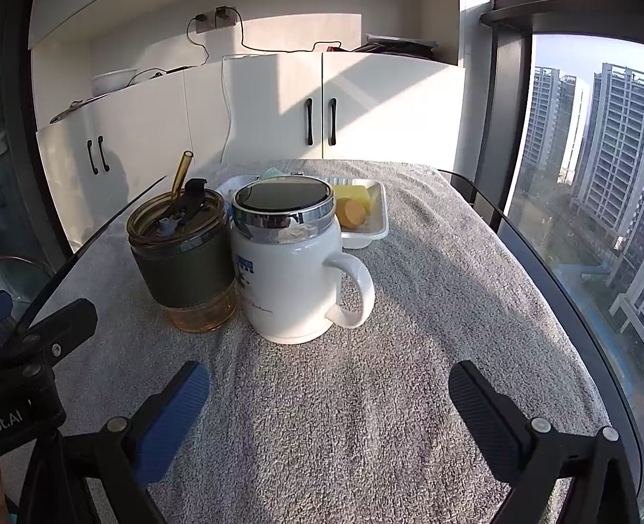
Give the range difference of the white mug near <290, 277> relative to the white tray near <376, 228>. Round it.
about -16 centimetres
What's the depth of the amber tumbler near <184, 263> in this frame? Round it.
about 20 centimetres
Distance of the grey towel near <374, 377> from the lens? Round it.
about 21 centimetres
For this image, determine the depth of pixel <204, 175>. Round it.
about 63 centimetres
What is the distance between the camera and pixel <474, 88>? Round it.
about 62 centimetres
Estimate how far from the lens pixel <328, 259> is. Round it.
about 20 centimetres
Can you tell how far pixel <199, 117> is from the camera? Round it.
about 70 centimetres
